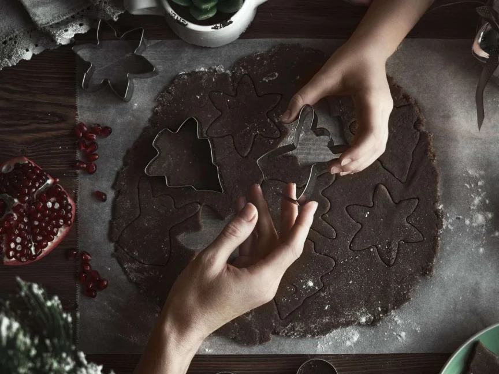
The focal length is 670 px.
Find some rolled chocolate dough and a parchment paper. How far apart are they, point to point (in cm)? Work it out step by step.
Rolled chocolate dough: at (347, 219), depth ~ 58.4 cm
Parchment paper: at (464, 206), depth ~ 58.4 cm
Difference in the image plane ~ 10.2 cm
Depth difference = 58.4 - 58.4 = 0.0 cm
Total distance = sqrt(difference in the image plane**2 + depth difference**2) = sqrt(10.2**2 + 0.0**2) = 10.2 cm
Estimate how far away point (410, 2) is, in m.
0.562
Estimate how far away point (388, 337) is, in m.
0.576
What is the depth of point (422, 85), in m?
0.589
